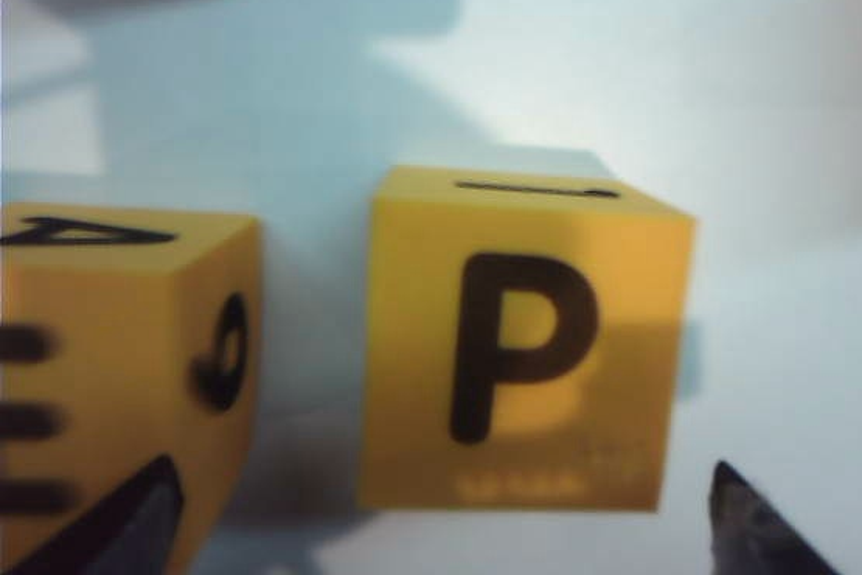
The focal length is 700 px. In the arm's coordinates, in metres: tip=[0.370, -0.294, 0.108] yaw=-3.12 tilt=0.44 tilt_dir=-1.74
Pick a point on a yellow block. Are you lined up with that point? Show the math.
Yellow block: pixel (525, 294)
Going straight down, the gripper lands at: (441, 443)
Offset right in the picture ≈ 0.012 m
Offset up in the picture ≈ 0.024 m
Picture right, in the arm's axes = (cos(yaw), sin(yaw)) = (cos(-3.12), sin(-3.12)) = (-1.000, -0.022)
Picture up, in the arm's axes = (-sin(yaw), cos(yaw)) = (0.022, -1.000)
Move = offset right × picture right + offset up × picture up = 0.012 × (-1.000, -0.022) + 0.024 × (0.022, -1.000) = (-0.011, -0.024) m
Target = tip + move = (0.370, -0.294) + (-0.011, -0.024) = (0.359, -0.318) m
Distance to move = √((-0.011)² + (-0.024)²) = 0.026 m
Lined up (within 0.02 m)? 0.026 ≥ 0.02, so no
